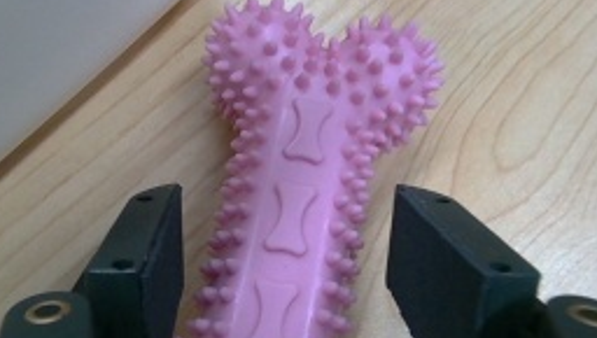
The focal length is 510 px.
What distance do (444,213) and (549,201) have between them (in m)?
0.07

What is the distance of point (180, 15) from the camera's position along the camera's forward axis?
0.15m

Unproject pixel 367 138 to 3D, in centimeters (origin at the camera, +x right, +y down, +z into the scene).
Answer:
(1.4, -0.6, 11.0)

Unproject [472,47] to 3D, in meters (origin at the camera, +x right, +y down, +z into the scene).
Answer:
(0.051, -0.036, 0.161)

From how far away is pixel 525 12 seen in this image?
168mm

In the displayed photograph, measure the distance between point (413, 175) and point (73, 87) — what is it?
93 mm

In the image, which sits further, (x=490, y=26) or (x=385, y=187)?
(x=490, y=26)

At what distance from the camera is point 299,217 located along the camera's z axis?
9.4 centimetres

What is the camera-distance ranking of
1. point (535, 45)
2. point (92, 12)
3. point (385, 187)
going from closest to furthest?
point (92, 12) < point (385, 187) < point (535, 45)

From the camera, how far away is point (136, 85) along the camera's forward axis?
14.3 centimetres

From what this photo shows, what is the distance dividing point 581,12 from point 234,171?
0.13 meters

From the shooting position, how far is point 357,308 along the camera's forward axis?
4.91 inches

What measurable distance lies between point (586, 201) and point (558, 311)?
86mm

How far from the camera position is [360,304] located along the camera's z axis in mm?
125

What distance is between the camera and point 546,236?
13.8cm

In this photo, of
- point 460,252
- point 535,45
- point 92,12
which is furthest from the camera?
point 535,45

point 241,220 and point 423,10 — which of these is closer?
point 241,220

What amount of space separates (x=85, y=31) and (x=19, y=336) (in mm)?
82

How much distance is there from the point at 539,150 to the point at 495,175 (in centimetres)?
1.6

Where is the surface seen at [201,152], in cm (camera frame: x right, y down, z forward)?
(-2.7, -0.4, 13.7)

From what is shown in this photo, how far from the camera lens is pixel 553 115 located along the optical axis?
0.15 metres

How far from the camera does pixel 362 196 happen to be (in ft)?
0.31

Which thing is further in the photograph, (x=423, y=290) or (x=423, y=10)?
(x=423, y=10)
